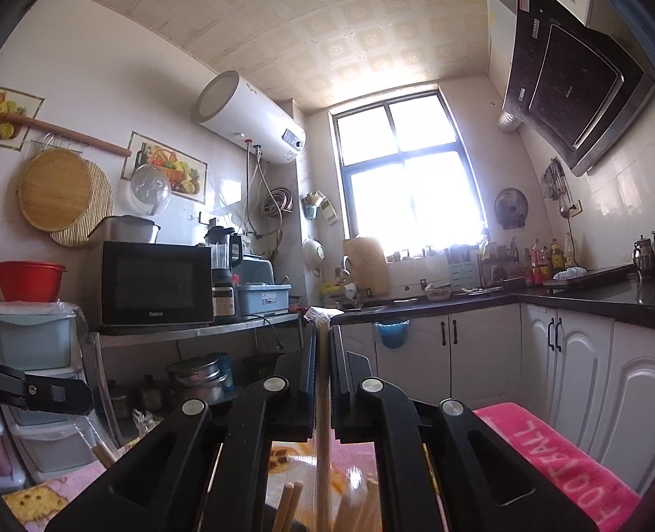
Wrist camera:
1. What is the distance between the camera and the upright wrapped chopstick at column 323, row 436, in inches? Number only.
3.6
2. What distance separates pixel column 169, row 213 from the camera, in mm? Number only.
1189
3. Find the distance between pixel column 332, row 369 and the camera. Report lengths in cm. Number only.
8.8
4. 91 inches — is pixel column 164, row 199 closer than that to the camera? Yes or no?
Yes
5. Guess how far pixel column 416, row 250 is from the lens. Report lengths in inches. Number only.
75.2
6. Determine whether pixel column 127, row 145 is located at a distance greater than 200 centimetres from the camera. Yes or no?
No
